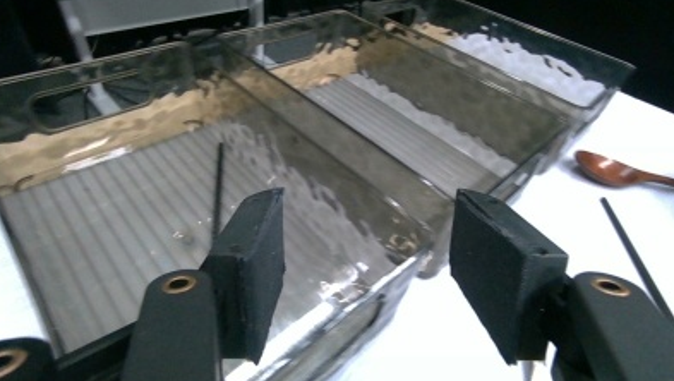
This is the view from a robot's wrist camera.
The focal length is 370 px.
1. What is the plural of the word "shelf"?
Shelves
2. So how much further back is the surface at 462,21 than the black chopstick at 220,189, then, in centimetres? Just the number.
21.1
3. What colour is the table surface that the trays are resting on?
The table surface is white.
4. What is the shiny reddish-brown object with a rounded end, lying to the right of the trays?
It is a spoon.
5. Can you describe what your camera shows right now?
Several see-through, smoky grey trays stand side by side on a white surface, and the nearest one has a thin black stick in it. To the right of the trays lie a reddish-brown spoon and another thin black stick. My two dark gripper fingers are in the foreground.
